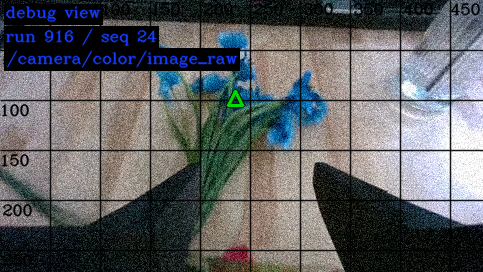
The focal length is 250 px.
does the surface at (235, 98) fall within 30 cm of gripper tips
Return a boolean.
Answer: true
